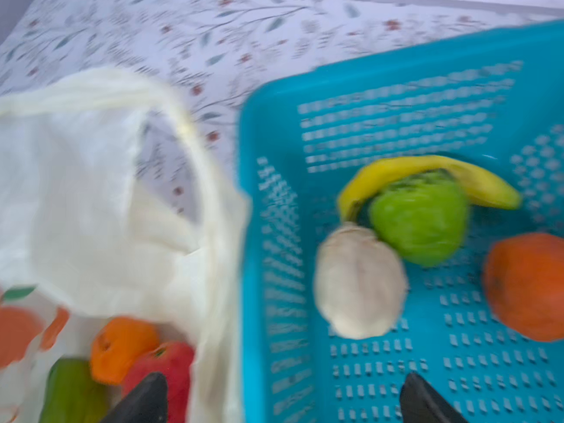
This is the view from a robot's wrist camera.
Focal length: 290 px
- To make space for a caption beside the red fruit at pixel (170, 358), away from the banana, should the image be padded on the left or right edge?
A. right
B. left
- B. left
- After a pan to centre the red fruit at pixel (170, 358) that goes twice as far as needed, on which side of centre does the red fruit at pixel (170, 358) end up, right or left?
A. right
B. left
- A. right
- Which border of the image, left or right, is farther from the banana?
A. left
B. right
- A. left
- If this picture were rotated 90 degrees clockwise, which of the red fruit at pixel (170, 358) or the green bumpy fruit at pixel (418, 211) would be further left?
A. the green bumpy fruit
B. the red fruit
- B. the red fruit
